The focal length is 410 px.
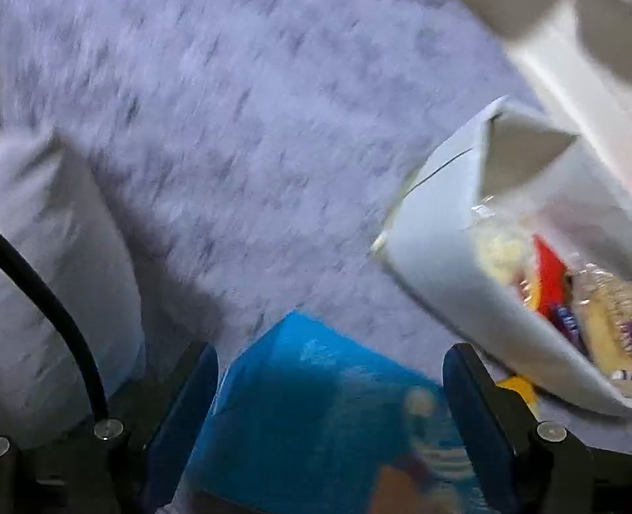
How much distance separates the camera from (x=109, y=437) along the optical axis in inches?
2.67

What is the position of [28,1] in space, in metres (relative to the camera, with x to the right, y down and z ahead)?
(-0.215, -0.183, 0.200)

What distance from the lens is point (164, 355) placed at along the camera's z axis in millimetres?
178

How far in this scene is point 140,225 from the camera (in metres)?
0.196

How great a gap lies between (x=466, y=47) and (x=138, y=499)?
536mm

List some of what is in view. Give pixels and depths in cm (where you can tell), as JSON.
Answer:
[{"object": "fluffy lavender blanket", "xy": [224, 89], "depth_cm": 25.6}, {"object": "white fabric storage bag", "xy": [557, 315]}, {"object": "blue-and-white cardboard box", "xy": [344, 449]}]

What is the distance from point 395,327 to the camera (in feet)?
0.802

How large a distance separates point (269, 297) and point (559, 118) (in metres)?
0.527

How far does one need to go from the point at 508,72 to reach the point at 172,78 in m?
0.448

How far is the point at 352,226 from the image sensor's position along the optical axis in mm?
260

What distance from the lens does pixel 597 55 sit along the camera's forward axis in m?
0.423

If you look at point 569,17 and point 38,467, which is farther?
point 569,17

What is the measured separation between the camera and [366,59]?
338 millimetres

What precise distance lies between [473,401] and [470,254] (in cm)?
10.4

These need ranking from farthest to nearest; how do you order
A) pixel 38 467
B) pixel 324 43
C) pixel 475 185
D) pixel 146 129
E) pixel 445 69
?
pixel 445 69, pixel 324 43, pixel 146 129, pixel 475 185, pixel 38 467

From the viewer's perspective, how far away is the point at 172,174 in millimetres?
214

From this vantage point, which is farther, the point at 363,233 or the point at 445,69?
the point at 445,69

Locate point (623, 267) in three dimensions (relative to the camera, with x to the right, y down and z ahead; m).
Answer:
(0.295, 0.014, 0.315)
